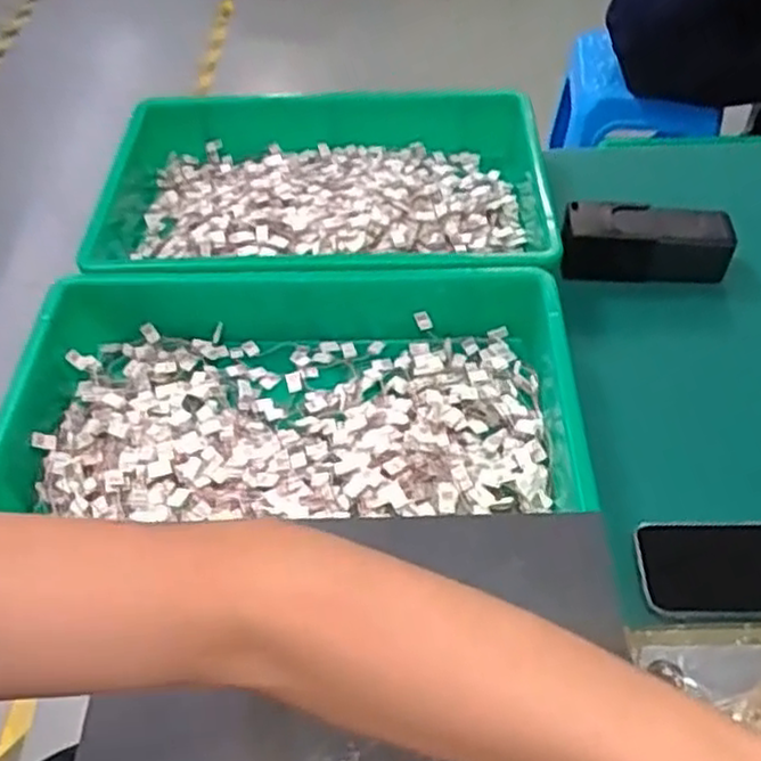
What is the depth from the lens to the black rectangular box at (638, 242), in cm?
78.2
